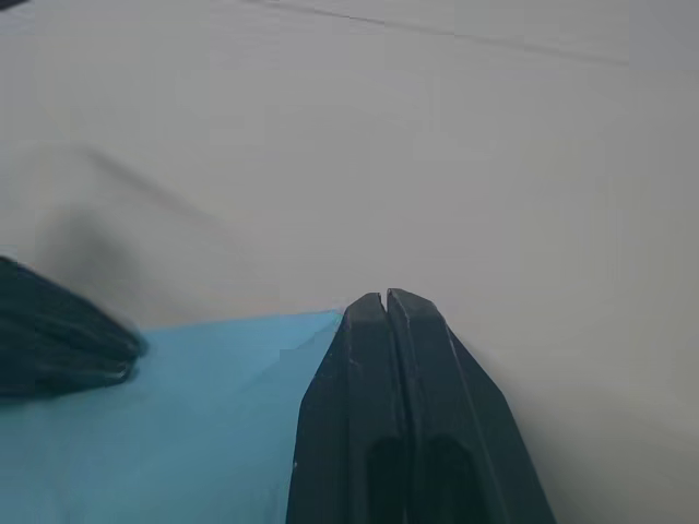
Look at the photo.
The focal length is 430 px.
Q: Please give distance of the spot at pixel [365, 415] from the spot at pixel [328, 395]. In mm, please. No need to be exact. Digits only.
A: 8
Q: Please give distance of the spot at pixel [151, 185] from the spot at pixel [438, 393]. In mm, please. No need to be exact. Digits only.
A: 162
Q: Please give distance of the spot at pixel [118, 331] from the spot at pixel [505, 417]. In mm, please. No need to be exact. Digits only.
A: 99
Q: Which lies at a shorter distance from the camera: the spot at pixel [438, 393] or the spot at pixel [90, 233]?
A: spot at pixel [438, 393]
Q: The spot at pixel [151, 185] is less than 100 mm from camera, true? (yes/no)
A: No
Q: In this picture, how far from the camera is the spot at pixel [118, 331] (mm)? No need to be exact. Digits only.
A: 114
